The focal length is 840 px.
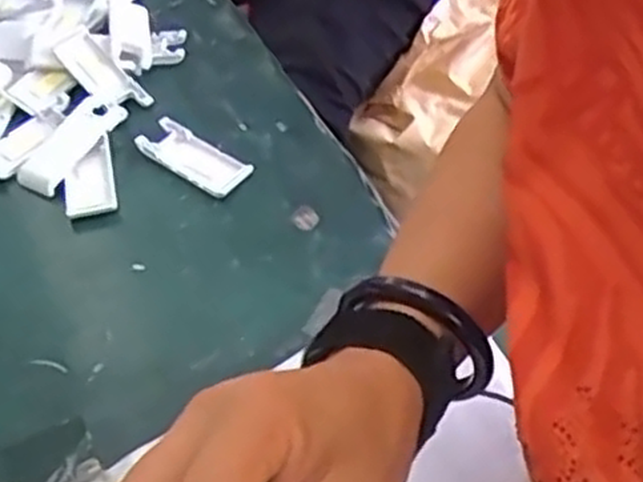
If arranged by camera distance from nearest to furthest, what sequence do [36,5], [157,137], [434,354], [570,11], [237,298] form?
1. [570,11]
2. [434,354]
3. [237,298]
4. [157,137]
5. [36,5]

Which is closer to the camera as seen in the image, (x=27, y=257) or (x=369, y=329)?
(x=369, y=329)

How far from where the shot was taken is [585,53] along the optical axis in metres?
0.263

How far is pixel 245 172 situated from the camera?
2.310 ft

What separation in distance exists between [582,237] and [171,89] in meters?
0.571

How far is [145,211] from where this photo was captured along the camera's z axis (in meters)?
0.688

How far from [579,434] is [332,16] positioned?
0.877m

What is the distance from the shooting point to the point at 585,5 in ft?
0.839

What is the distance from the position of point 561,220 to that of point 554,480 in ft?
0.289

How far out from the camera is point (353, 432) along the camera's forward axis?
273 mm

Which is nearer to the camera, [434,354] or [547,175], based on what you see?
[547,175]

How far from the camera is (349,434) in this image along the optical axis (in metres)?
0.272

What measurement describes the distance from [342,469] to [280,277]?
37.9cm

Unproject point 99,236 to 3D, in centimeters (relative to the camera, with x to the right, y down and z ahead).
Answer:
(-17.7, -0.4, 67.6)

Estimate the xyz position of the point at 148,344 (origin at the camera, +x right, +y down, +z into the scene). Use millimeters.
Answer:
(-124, 74, 608)

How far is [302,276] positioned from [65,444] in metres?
0.205

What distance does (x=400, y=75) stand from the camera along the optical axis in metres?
1.243

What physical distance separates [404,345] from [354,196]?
377mm

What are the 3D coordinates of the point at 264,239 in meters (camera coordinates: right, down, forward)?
(-0.045, -0.002, 0.670)

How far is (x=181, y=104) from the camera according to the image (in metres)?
0.767

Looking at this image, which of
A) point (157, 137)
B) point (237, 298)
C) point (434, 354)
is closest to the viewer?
point (434, 354)

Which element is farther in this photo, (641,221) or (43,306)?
(43,306)

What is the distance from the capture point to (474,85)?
4.201 ft
